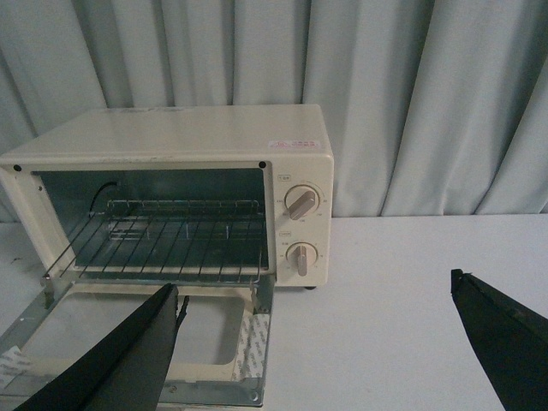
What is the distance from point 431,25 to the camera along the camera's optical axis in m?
0.406

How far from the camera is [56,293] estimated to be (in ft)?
1.274

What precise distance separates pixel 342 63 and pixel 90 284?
0.415 metres

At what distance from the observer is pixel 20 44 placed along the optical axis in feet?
1.439

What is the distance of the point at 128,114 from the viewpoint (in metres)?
0.464

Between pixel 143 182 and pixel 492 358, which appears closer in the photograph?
pixel 492 358

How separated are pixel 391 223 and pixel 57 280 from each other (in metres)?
0.484

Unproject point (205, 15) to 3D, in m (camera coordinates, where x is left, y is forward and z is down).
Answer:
(0.083, 0.410, -0.235)

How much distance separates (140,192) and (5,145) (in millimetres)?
230

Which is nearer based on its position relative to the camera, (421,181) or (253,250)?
(253,250)

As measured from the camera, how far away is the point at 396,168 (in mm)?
522

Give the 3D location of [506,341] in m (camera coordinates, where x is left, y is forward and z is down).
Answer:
(-0.054, 0.079, 0.031)

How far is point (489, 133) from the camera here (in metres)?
0.492

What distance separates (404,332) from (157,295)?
14.05 inches

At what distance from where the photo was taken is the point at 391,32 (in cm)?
42.0

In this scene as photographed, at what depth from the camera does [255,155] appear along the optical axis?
32.2cm

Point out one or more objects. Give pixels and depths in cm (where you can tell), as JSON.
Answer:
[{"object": "oven", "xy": [198, 136]}, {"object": "open door", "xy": [170, 342], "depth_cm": 9.4}]

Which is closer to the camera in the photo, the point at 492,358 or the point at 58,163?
the point at 492,358
